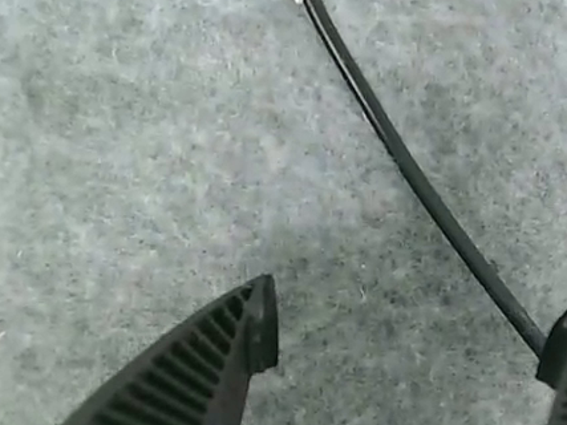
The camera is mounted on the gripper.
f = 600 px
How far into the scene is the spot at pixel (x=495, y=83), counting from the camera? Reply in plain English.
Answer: 0.188 meters or so.
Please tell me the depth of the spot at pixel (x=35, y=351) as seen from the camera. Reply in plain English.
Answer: The camera is 0.149 meters from the spot at pixel (x=35, y=351).
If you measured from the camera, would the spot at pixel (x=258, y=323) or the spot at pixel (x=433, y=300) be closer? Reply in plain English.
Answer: The spot at pixel (x=258, y=323), it seems.
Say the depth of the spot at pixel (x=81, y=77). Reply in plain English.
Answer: 0.162 meters from the camera.
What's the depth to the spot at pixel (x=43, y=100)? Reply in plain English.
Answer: Close to 0.159 meters.
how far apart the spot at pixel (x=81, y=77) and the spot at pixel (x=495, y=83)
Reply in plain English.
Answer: Straight line: 0.124 meters.
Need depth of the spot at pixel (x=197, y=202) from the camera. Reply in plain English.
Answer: The depth is 0.163 meters.
